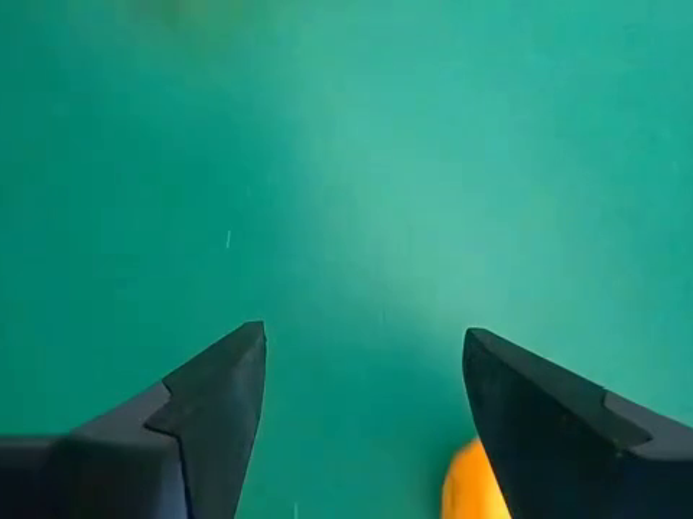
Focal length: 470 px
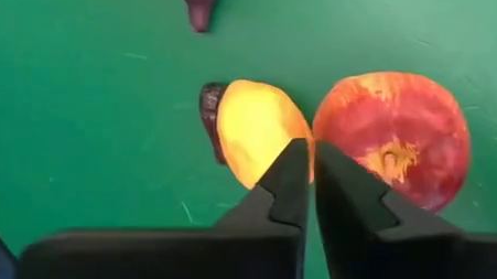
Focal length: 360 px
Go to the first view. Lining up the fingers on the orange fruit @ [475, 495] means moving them 0.053 m to the right and 0.105 m down.
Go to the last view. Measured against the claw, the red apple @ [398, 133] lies right.
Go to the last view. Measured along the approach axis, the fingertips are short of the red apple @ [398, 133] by 0.039 m.
